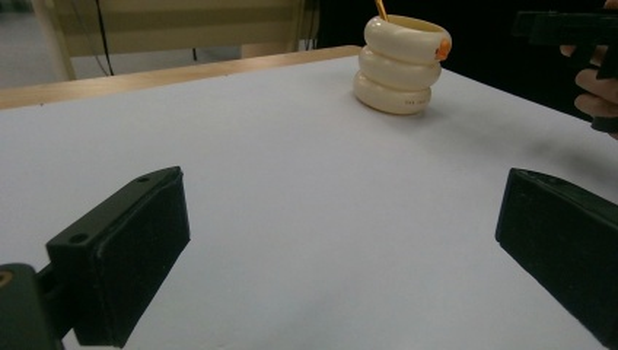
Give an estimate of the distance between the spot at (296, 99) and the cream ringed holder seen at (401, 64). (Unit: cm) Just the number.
12.9

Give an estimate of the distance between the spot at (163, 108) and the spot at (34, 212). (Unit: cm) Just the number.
16.0

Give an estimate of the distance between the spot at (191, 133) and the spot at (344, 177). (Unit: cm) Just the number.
15.0

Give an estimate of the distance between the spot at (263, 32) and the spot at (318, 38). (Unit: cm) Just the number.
35.7

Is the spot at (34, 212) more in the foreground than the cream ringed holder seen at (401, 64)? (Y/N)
Y

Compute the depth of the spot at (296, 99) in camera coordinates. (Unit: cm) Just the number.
39.1

